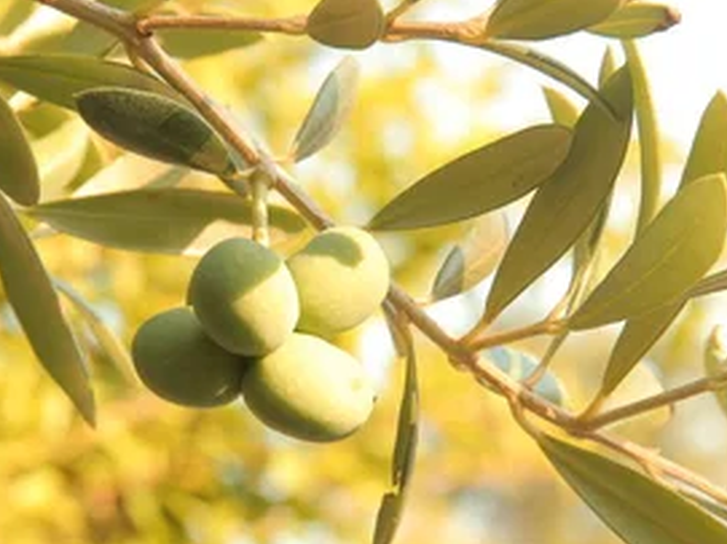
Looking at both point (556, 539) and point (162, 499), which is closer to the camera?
point (162, 499)

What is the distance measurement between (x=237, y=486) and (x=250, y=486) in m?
0.01

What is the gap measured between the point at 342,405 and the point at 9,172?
0.08m

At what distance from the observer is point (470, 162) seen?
29 centimetres

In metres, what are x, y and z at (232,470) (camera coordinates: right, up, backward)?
(-0.11, -0.17, -1.34)

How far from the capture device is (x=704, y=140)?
31 cm

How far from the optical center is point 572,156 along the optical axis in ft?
0.97

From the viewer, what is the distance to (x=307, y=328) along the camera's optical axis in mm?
277

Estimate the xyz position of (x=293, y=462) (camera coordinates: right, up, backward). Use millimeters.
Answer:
(-56, -154, -1273)

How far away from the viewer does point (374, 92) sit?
4.51 feet

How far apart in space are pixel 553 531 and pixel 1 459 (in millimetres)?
15397

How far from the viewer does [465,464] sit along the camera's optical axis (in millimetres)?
1429

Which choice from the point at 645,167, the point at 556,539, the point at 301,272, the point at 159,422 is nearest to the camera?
the point at 301,272

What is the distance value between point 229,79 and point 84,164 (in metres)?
0.95

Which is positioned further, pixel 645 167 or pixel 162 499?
pixel 162 499

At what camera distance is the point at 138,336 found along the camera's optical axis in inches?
11.0

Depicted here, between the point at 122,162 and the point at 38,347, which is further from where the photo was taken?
the point at 122,162

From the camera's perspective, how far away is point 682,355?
135cm

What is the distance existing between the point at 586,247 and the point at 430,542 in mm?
1412

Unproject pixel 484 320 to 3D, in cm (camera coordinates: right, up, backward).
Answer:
(2, -1, -30)

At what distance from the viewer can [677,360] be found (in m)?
1.34

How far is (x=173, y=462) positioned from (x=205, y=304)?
105 centimetres

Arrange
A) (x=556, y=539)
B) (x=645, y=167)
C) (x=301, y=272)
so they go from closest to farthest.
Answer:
(x=301, y=272) → (x=645, y=167) → (x=556, y=539)
